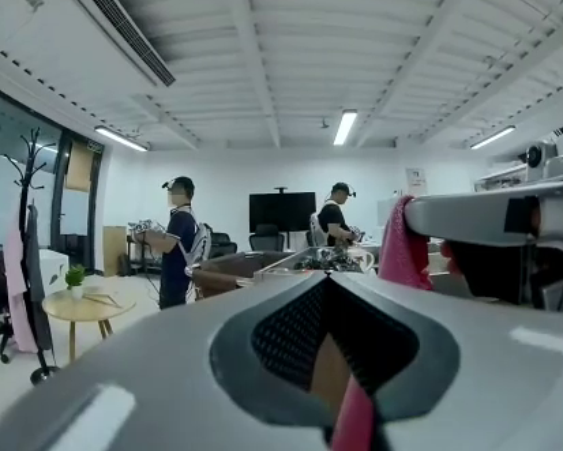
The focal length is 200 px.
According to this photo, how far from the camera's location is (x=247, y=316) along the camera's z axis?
7.5 centimetres

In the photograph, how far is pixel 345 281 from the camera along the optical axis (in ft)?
0.32

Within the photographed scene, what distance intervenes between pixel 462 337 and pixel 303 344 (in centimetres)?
6.8

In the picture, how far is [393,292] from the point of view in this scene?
8.0 centimetres

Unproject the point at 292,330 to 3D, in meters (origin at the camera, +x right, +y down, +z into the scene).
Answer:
(0.004, 0.046, 0.089)

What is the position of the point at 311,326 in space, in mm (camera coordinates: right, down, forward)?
(13, 51, 102)

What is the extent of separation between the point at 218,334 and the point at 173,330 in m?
0.02

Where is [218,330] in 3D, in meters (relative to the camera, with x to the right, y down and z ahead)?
(-0.021, 0.035, 0.069)

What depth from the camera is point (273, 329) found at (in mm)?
79

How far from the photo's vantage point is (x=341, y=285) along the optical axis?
3.80 inches

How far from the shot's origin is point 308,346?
101mm

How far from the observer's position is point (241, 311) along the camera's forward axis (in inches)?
3.08

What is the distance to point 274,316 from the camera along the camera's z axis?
0.08 m

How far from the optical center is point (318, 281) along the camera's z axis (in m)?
0.10
